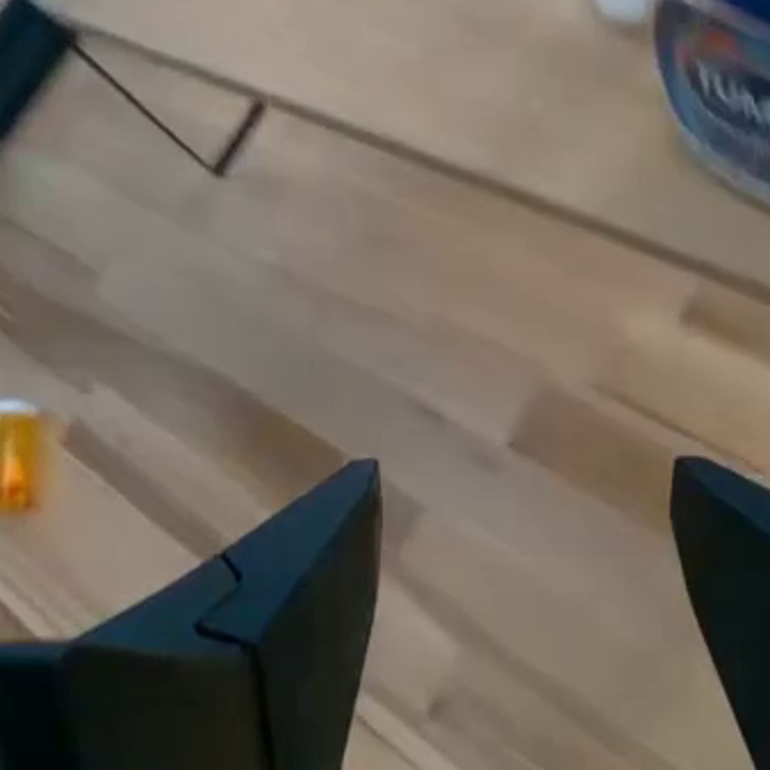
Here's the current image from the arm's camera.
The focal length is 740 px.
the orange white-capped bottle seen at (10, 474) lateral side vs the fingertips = left
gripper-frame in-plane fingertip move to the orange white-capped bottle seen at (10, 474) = left 27.9 centimetres, down 15.9 centimetres
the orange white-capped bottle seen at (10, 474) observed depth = 43.0 centimetres
